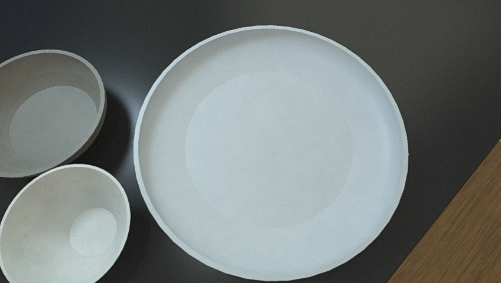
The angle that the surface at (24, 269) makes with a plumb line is 29°.
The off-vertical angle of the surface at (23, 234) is 30°.
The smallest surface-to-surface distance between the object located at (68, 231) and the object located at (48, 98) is 11mm.
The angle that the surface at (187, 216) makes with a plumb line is 68°.
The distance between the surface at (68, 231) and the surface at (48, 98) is 142mm.
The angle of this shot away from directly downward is 21°.
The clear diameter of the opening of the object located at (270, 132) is 239mm.
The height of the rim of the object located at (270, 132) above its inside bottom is 25mm.
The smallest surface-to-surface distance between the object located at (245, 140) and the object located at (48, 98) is 30mm.
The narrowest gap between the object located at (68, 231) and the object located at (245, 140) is 15mm.
